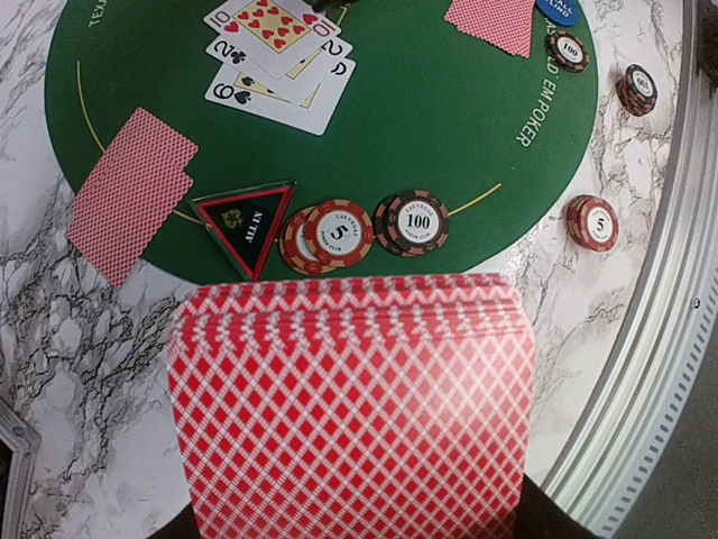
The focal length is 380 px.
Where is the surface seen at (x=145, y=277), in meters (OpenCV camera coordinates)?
(-0.143, 0.001, 0.217)

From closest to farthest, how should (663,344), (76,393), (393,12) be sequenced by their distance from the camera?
(76,393)
(393,12)
(663,344)

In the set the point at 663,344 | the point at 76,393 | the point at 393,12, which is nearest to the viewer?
the point at 76,393

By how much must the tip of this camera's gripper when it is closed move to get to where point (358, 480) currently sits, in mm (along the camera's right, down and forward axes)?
(-2, -19, -35)

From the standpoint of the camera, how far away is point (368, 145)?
23.3 cm

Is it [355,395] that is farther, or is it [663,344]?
[663,344]

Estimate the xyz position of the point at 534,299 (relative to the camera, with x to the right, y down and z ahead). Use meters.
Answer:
(0.117, 0.015, 0.246)

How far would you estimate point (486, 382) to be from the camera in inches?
2.39

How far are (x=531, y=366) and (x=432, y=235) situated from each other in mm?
172

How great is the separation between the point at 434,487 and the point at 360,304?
0.036 meters

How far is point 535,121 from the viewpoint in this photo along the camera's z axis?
248 millimetres

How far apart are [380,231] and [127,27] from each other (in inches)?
10.34

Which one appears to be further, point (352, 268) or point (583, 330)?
point (583, 330)

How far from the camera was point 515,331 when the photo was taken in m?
0.062

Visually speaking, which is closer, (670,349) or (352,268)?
(352,268)

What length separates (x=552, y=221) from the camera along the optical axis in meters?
0.248

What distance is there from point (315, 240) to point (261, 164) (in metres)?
0.062

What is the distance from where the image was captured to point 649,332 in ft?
0.851

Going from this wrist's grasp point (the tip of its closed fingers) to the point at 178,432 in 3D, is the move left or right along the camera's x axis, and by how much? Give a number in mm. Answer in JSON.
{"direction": "left", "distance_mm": 31}

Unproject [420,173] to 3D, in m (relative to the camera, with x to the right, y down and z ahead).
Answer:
(0.035, -0.067, 0.237)

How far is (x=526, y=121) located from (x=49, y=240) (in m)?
0.361

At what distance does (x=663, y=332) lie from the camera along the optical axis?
262 mm

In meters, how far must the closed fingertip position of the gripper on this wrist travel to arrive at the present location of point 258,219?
0.168

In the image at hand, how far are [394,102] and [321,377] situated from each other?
22.5 centimetres

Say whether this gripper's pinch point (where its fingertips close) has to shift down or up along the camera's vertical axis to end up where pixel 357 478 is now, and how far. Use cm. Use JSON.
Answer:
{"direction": "up", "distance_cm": 1.9}

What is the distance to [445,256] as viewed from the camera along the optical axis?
0.778 ft

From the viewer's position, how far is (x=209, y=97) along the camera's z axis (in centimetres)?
22.2
